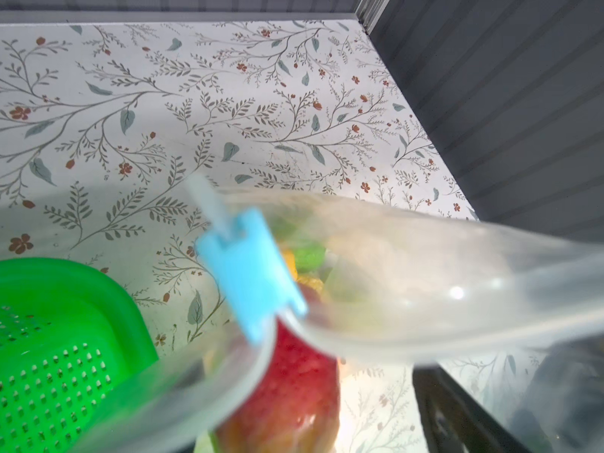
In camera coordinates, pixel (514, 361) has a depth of 15.6 in.
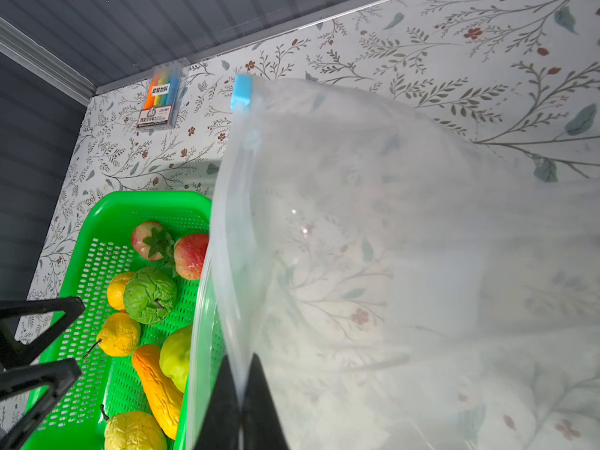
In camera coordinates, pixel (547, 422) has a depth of 10.5 in.
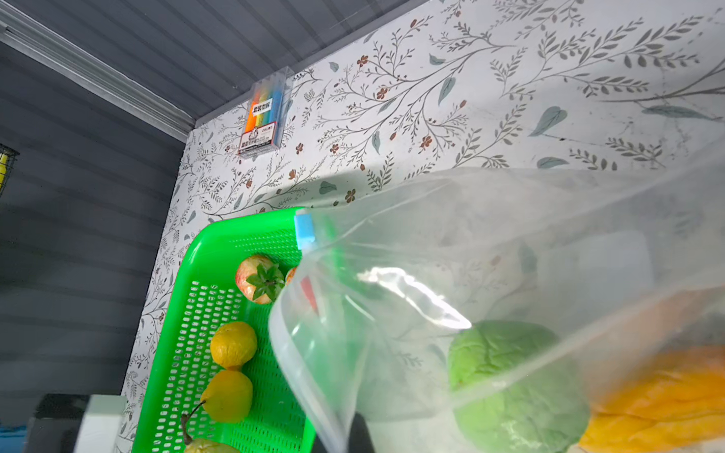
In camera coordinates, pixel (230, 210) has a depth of 22.9 in.
